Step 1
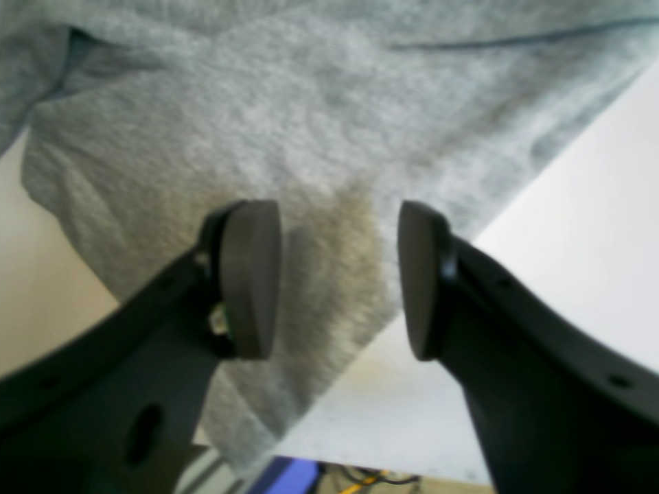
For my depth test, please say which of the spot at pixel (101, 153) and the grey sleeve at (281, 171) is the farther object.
The spot at pixel (101, 153)

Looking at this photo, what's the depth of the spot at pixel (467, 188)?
Around 124 mm

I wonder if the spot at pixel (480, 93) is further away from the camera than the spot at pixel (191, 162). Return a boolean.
False

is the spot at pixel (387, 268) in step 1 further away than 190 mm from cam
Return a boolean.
False

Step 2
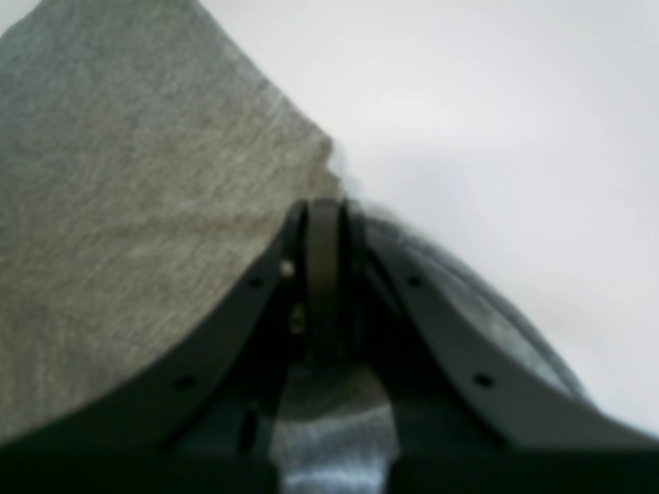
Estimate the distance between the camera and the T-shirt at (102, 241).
Around 140 mm

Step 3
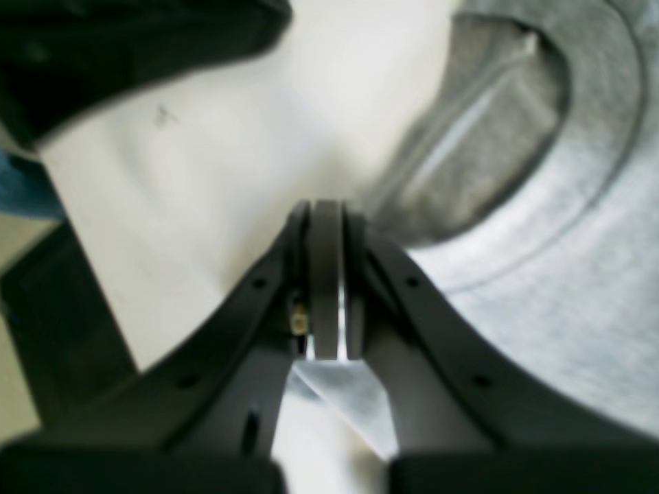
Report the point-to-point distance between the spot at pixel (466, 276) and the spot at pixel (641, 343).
Around 75 mm

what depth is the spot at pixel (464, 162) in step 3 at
Around 178 mm

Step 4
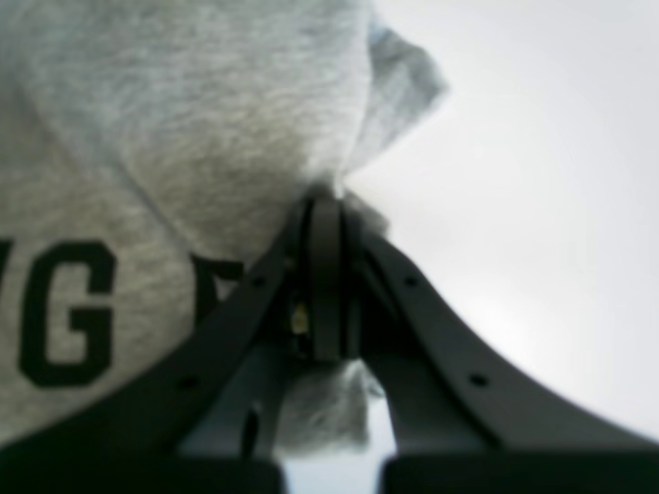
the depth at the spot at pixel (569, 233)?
Around 109 mm

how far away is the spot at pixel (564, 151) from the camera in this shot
Around 110 mm

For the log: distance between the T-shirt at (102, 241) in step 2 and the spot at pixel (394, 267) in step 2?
Around 112 mm

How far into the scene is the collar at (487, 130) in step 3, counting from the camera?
Around 175 mm

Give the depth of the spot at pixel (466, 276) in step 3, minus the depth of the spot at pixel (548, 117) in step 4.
63 mm

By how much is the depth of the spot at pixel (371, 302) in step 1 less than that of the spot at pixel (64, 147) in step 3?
120 mm

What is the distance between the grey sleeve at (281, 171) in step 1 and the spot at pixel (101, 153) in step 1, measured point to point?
Around 91 mm

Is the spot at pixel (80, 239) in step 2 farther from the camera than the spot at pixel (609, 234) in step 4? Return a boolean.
True

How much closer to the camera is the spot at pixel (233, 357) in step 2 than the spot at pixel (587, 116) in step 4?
46 mm

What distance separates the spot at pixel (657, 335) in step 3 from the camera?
Around 153 mm

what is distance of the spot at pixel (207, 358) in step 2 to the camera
Around 63 mm

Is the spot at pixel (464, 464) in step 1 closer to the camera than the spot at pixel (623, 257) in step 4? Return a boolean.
False

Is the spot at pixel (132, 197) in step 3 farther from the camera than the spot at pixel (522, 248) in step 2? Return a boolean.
True

